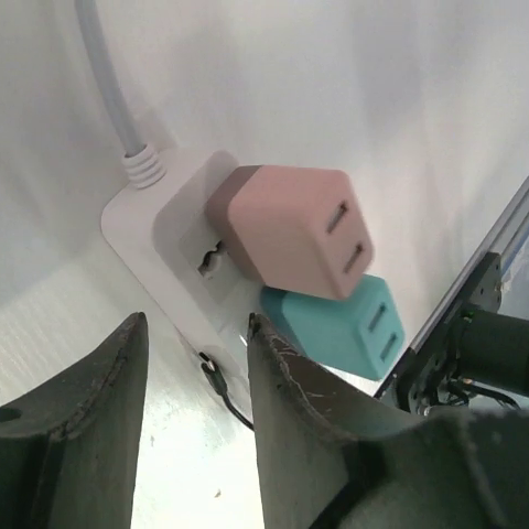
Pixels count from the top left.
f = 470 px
If the teal adapter located at [346, 333] and the white power strip swapped places, which way would the white power strip have to move across the image, right or left?
=> right
To close the gap between the teal adapter located at [346, 333] and the white power strip by moving only the white power strip, which way should the arm slide it in the image, right or left?
=> right
